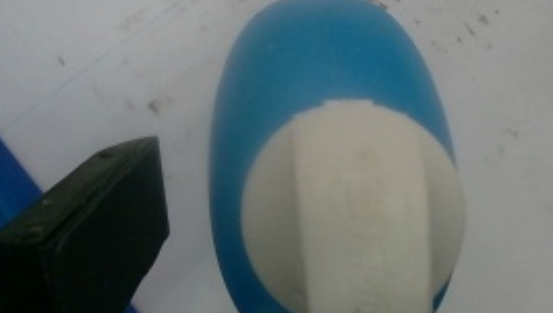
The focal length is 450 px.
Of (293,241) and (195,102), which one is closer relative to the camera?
(293,241)

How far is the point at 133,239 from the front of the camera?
90 millimetres

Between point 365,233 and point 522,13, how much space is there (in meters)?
0.25

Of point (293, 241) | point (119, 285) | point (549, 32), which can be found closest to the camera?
point (293, 241)

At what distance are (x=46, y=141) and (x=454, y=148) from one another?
0.743 ft

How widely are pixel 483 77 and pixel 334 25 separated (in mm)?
190

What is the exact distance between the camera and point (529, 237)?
24.7 centimetres

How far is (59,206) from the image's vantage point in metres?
0.07

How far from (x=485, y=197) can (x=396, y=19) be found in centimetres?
11.4

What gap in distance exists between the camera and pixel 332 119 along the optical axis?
0.212 feet

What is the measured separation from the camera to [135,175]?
90 mm

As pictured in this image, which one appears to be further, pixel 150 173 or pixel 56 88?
pixel 56 88

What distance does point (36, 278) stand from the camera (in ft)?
0.21

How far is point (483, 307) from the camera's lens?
9.74 inches

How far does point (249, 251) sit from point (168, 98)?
0.20m

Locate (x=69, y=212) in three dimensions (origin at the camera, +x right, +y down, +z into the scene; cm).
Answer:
(-3.1, 0.8, 7.2)

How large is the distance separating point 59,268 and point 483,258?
0.24m

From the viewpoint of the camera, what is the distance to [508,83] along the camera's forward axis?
0.25 metres

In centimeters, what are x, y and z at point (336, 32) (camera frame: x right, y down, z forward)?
(1.2, -2.6, 9.1)

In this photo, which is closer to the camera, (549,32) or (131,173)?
(131,173)

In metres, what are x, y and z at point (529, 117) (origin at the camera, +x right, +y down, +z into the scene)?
(0.147, -0.023, 0.248)

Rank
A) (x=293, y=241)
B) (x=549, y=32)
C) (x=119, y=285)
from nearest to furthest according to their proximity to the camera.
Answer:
(x=293, y=241), (x=119, y=285), (x=549, y=32)

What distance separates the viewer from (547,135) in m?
0.25
